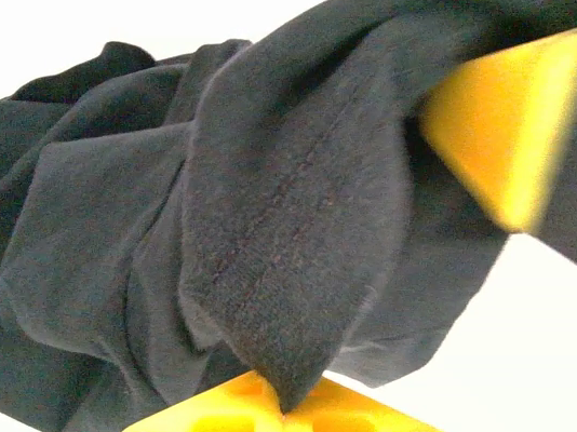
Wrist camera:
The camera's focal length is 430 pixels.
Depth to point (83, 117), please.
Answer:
26 cm
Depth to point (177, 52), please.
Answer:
35 cm
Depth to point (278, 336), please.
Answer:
8 cm
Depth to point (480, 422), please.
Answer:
32 cm
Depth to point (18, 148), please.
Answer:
25 cm
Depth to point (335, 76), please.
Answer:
9 cm
